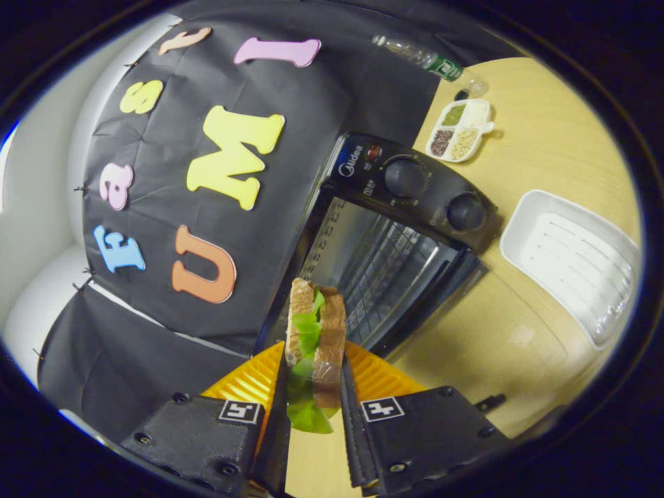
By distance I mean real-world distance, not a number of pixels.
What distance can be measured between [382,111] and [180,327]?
1396 mm

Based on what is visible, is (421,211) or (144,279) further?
(144,279)

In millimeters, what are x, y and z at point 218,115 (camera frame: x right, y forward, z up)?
(-353, 535, 505)

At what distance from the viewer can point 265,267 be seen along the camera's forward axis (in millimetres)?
764

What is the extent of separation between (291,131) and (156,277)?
2.934 ft

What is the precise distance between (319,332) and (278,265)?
0.670 metres

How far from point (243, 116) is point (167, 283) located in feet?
2.790

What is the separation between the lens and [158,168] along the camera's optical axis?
59.0 cm

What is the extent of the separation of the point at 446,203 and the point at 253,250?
0.674 metres

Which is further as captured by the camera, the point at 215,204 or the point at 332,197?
the point at 215,204

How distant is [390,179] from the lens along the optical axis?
17.3 centimetres

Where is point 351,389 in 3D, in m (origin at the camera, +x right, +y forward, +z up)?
(0.011, 0.080, -0.071)

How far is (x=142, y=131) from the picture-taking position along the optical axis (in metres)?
0.509

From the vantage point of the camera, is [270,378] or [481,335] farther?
[481,335]

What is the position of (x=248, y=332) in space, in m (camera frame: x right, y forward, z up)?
(-0.376, 0.907, -0.440)

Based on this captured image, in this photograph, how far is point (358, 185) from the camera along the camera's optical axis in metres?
0.176

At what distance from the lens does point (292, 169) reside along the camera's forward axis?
62.4 centimetres

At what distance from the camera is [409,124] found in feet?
1.815

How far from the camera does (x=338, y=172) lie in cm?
17.1

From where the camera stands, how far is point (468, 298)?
0.192 metres

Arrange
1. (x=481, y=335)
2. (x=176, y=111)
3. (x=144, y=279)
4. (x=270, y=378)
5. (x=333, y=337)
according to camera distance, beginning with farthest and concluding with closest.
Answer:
(x=144, y=279), (x=176, y=111), (x=481, y=335), (x=333, y=337), (x=270, y=378)

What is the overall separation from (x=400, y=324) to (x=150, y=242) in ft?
3.184

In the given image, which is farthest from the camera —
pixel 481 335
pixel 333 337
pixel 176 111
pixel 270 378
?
pixel 176 111
